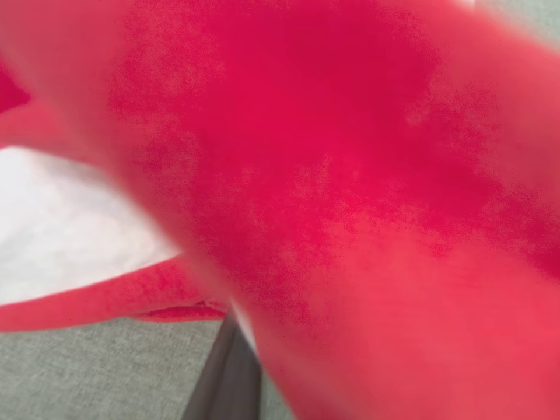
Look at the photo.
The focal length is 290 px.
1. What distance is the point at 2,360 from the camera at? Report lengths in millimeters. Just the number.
85
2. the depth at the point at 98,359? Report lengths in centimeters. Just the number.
9
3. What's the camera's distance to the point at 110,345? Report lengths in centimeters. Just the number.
9
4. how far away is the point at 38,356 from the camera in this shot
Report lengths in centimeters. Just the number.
9
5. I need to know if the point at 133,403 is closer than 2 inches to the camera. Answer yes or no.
no
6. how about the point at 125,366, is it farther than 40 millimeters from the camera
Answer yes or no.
yes
